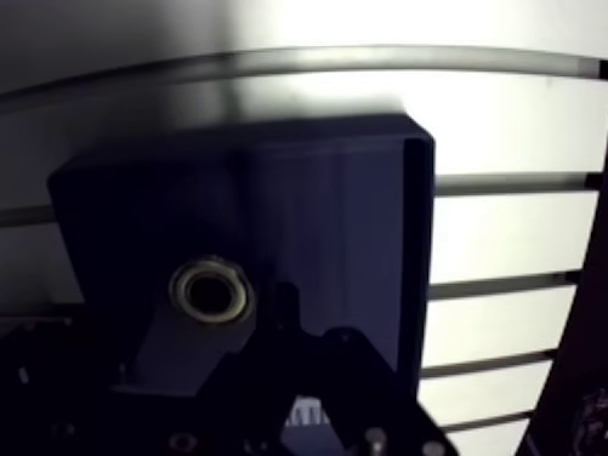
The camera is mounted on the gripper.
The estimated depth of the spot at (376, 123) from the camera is fifteen centimetres.
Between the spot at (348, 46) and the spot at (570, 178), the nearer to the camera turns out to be the spot at (348, 46).
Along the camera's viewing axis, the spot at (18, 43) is fourteen centimetres out.
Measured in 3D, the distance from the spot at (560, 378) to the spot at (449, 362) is one hundred seventy-three centimetres.
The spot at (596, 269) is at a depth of one hundred thirty-six centimetres.
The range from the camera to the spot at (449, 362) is twenty-two centimetres.
